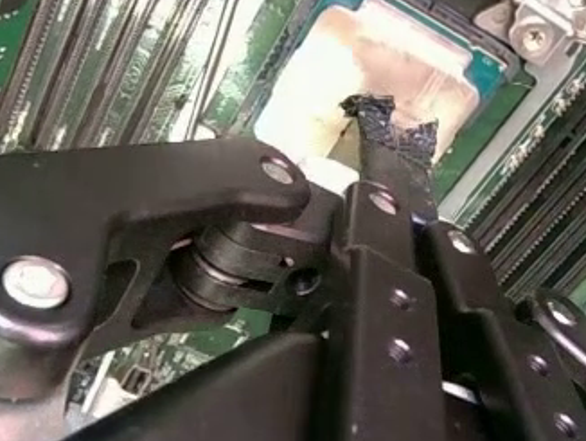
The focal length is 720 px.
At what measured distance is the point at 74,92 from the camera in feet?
0.57

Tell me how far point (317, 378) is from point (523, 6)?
10.8cm

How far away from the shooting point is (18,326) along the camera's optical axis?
6.6cm

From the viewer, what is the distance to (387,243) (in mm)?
110

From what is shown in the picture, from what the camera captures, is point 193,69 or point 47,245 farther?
point 193,69

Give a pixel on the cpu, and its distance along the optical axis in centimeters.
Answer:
(351, 56), 16.0 centimeters

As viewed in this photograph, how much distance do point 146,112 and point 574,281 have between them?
0.412ft

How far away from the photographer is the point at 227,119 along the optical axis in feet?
0.58

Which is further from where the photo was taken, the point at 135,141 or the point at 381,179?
the point at 135,141

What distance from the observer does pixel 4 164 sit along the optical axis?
8.3 centimetres

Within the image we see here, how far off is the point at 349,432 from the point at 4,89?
0.14m

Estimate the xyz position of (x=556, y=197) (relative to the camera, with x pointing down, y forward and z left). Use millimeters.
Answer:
(-6, 182, -68)

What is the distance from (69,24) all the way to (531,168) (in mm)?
118

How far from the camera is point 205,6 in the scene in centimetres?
16.2

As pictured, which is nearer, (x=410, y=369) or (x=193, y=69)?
(x=410, y=369)

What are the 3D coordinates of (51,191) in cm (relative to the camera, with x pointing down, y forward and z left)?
(-0.3, 8.3, 2.8)

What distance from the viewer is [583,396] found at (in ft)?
0.36

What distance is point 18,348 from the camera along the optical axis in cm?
6.6
